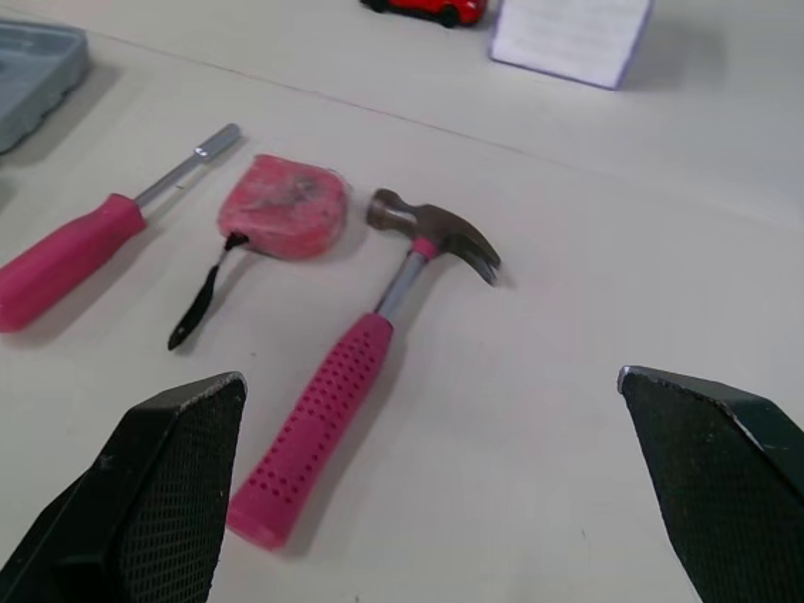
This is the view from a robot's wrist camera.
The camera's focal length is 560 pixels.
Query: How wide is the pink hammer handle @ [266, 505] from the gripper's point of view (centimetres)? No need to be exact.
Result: 2 cm
